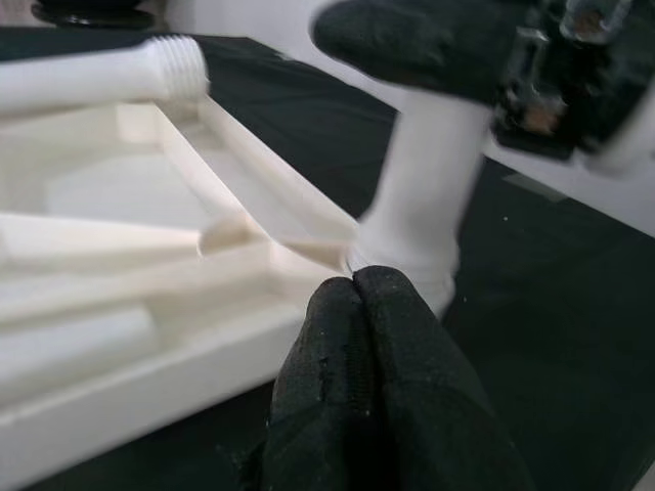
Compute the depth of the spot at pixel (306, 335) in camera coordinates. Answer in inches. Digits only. 2.9
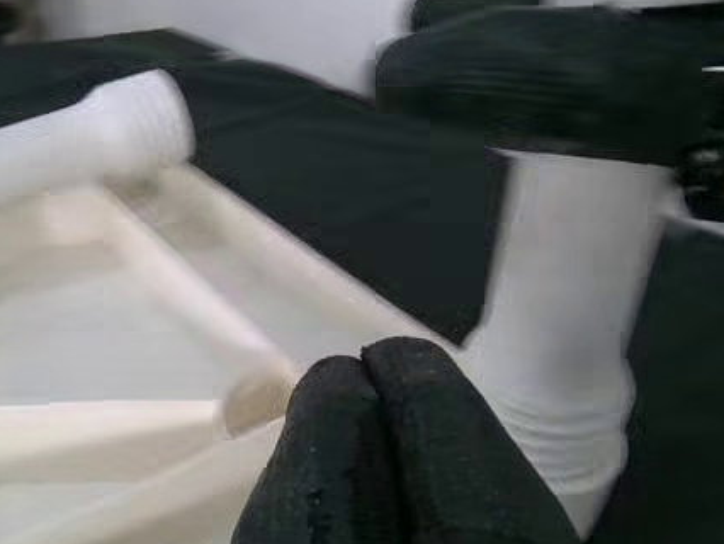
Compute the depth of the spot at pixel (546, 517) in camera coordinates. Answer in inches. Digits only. 2.5
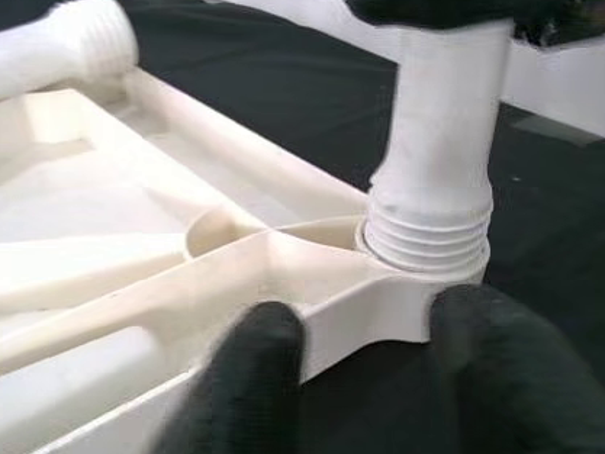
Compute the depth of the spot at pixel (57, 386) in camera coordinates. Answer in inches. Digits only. 6.9
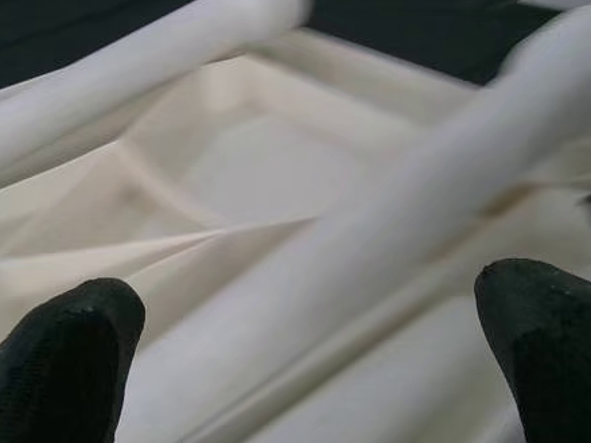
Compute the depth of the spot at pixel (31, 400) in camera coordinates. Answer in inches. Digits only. 2.5
